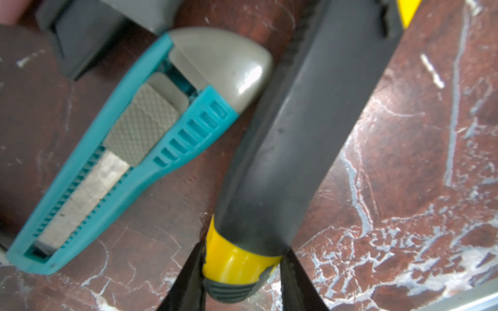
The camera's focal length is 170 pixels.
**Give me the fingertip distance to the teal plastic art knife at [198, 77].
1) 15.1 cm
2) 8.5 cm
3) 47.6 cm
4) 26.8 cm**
2) 8.5 cm

